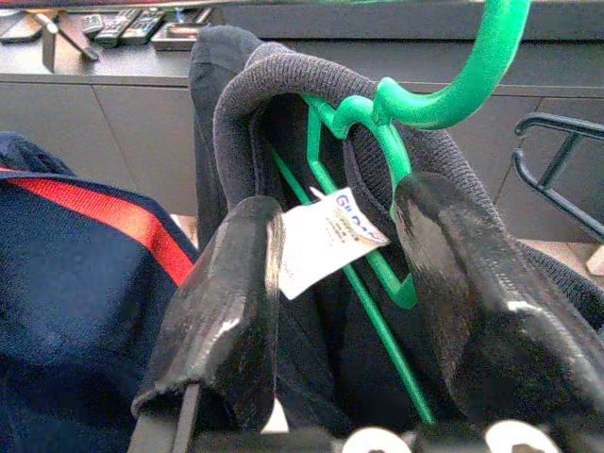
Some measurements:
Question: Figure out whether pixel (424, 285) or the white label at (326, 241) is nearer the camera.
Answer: Pixel (424, 285)

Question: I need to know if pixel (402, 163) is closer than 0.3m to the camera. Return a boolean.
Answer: True

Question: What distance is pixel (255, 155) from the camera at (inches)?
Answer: ~5.7in

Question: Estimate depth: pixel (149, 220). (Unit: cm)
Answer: ~16.6cm

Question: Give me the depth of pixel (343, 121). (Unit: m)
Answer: ~0.111m

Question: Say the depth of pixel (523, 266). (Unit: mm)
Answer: ~61mm

